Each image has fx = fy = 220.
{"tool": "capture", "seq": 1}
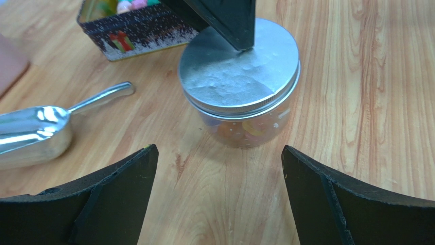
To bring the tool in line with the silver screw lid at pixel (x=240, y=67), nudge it right.
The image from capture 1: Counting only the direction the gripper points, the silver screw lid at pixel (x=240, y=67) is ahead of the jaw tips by four centimetres.
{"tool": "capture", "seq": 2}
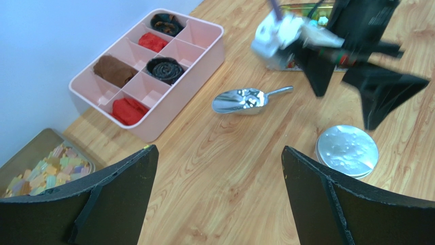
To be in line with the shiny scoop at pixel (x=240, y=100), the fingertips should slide four centimetres right.
